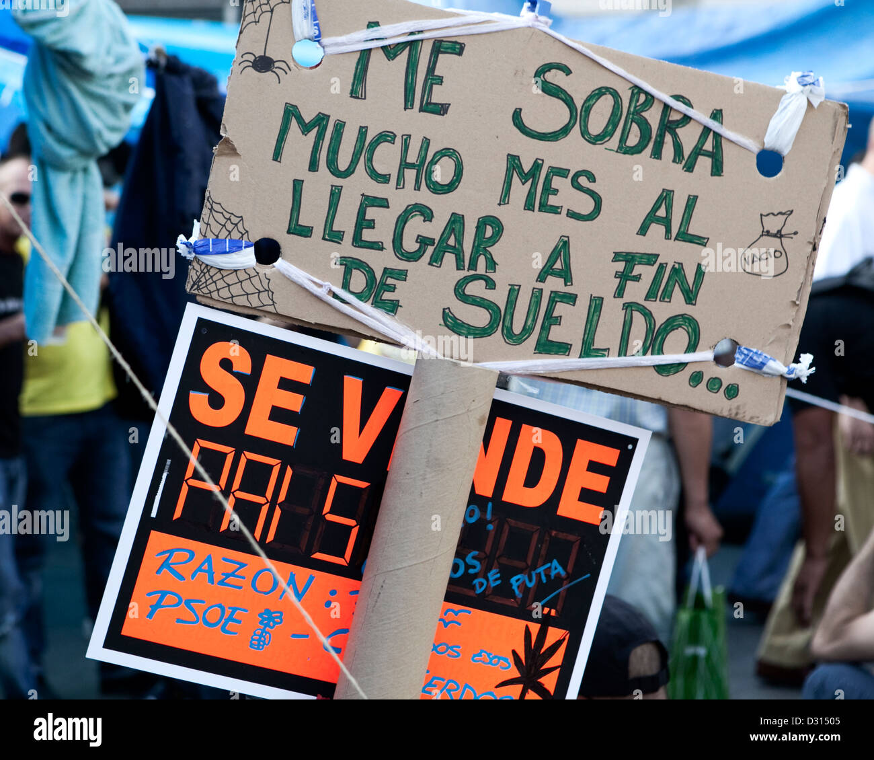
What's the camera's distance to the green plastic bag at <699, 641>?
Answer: 451.6cm
